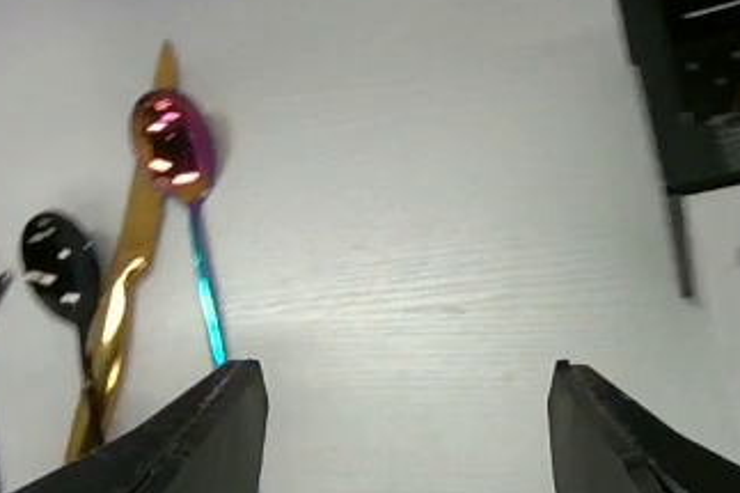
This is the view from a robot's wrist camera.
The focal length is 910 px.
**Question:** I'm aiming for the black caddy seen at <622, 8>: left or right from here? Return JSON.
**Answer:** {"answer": "right"}

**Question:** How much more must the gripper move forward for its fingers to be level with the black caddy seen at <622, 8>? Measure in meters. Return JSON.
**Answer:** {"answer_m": 0.131}

